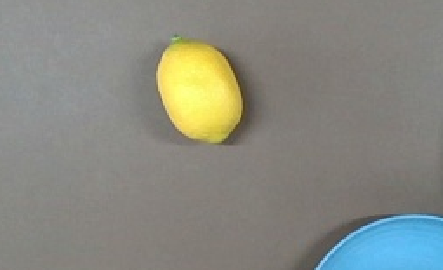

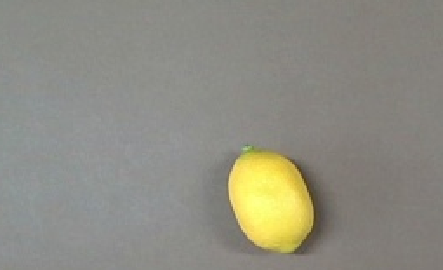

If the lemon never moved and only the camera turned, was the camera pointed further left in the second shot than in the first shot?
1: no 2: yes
2
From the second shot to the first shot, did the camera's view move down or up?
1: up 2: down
2
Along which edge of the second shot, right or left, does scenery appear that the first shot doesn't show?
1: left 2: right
1
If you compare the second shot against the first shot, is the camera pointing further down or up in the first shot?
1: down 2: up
1
